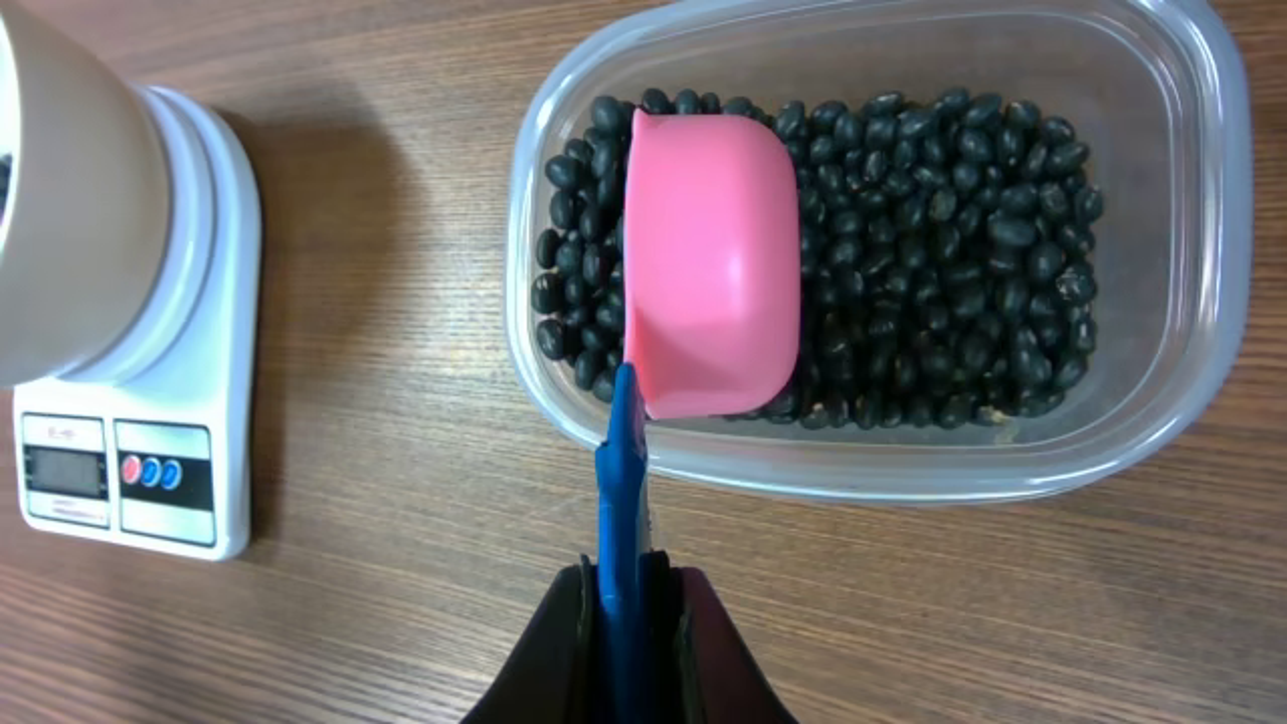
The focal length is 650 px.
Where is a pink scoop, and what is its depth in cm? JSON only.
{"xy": [712, 218], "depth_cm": 12.9}
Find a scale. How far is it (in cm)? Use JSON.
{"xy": [131, 425], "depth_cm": 30.1}
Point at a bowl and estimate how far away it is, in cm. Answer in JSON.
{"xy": [1123, 63], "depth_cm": 13.9}
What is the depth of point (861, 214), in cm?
19.3
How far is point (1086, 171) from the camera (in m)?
0.169
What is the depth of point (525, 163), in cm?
17.5
